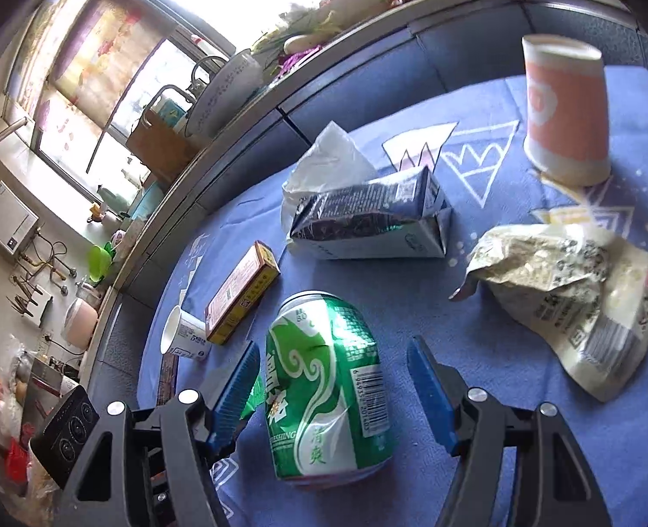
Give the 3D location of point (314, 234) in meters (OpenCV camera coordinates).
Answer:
(-0.007, -0.023, 0.207)

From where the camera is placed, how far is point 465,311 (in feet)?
0.465

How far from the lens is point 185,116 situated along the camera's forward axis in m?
0.954

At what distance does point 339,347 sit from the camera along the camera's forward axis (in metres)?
0.120

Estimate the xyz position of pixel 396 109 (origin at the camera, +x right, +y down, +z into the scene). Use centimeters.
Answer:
(17.8, -39.3, 57.6)

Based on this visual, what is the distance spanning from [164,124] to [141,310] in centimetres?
88.6

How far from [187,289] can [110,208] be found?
132.8cm

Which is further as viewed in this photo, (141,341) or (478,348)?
(141,341)

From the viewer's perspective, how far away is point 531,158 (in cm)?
13.7

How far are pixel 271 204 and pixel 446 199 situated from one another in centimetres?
30.4

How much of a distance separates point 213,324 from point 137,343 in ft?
3.602

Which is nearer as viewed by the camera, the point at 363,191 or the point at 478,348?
the point at 478,348

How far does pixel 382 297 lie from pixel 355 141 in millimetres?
248

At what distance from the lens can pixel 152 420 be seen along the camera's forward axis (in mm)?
63

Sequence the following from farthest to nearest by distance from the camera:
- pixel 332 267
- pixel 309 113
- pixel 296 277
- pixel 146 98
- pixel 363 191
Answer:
pixel 146 98
pixel 309 113
pixel 296 277
pixel 332 267
pixel 363 191

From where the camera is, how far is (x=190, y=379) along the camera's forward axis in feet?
1.039

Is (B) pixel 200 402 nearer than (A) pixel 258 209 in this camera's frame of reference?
Yes

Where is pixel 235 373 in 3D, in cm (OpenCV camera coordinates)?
(-3.4, 4.1, 8.9)

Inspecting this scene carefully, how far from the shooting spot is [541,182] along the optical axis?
0.129m

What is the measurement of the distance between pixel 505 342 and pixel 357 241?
11.9 centimetres

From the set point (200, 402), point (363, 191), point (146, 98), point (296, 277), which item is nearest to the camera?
point (200, 402)

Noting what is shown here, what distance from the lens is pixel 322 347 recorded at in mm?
120

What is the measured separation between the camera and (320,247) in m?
0.218
